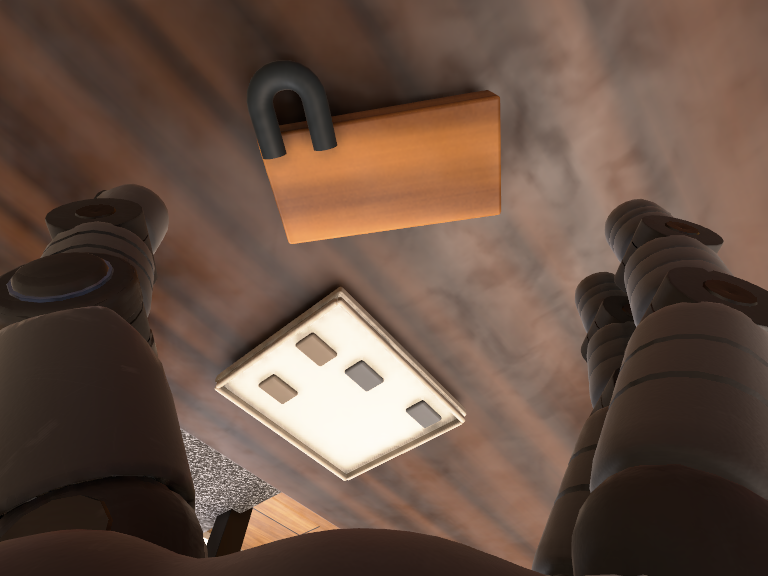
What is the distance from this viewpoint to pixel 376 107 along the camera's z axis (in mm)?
215

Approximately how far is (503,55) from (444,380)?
22.3 cm

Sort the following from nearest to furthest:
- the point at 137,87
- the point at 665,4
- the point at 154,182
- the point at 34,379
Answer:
the point at 34,379, the point at 665,4, the point at 137,87, the point at 154,182

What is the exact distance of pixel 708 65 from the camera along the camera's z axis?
0.665 ft

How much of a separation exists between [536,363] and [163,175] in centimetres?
28.4

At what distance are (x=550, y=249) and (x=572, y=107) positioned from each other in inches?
3.30

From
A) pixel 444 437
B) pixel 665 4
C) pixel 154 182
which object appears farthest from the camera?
pixel 444 437

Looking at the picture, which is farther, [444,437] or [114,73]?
[444,437]

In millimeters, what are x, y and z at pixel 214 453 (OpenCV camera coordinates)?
(-310, 303, 740)

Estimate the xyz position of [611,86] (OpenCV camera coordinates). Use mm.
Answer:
(117, -104, 208)

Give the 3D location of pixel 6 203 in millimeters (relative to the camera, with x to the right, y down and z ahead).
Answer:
(-231, -52, 247)

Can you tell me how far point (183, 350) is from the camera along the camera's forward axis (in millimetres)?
307

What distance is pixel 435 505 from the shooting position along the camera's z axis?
1.351 feet

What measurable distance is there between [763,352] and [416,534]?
0.068m

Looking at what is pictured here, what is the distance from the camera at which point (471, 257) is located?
262 millimetres

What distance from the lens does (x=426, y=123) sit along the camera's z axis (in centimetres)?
19.5

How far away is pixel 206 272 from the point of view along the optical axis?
27.1 centimetres

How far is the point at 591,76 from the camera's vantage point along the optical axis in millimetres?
206

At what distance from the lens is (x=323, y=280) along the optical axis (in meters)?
0.273

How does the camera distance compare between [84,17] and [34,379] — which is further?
[84,17]

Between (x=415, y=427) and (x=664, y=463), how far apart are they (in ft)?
0.961

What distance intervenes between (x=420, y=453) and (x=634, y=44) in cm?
33.2

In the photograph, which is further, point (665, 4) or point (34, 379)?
point (665, 4)
